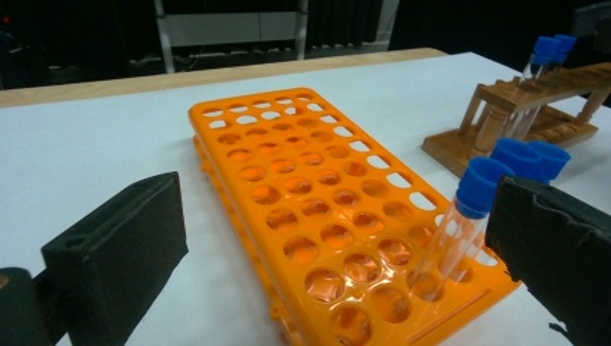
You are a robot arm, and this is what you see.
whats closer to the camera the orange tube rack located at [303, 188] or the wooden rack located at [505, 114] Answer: orange tube rack
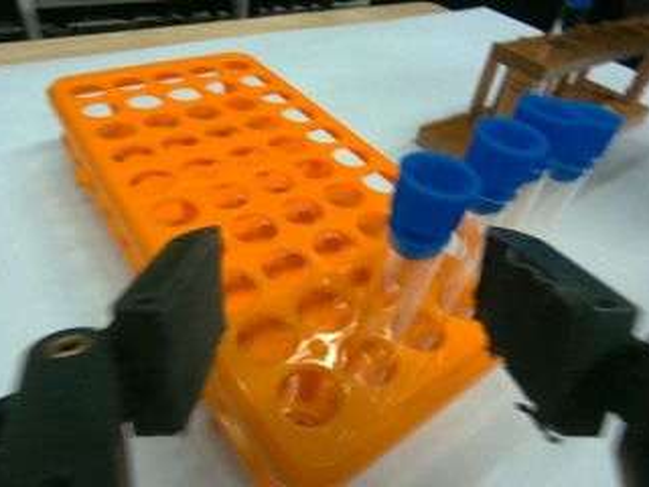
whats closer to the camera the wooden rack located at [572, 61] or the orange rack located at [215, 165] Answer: orange rack
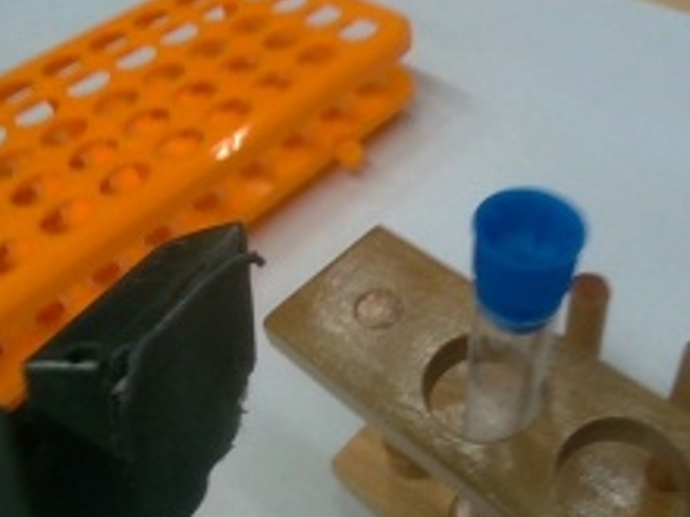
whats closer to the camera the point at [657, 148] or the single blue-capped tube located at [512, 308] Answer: single blue-capped tube located at [512, 308]
